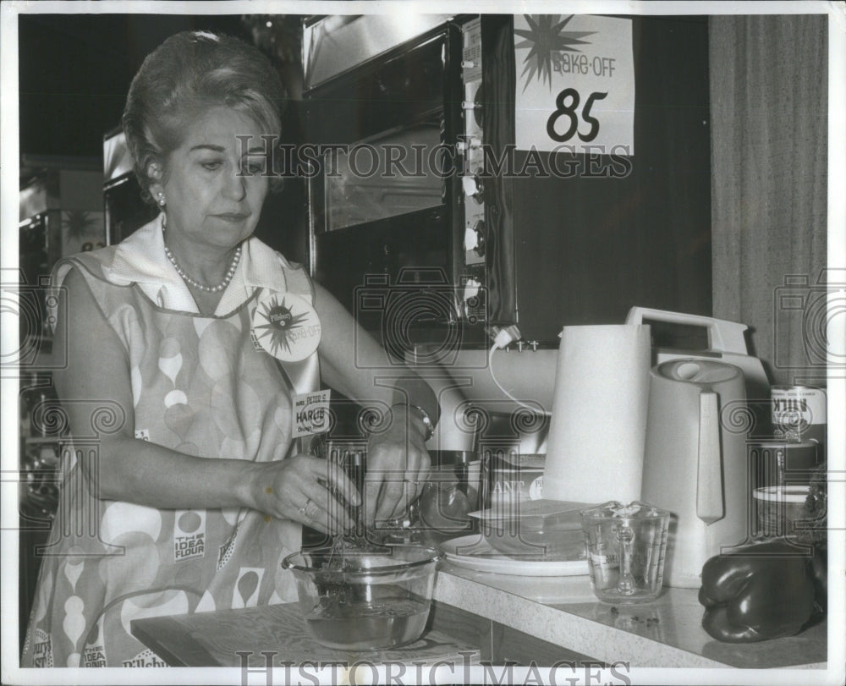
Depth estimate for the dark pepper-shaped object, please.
Approximately 1.28 m.
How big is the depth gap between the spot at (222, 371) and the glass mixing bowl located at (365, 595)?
by 0.36 m
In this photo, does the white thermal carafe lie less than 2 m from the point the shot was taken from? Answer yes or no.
yes
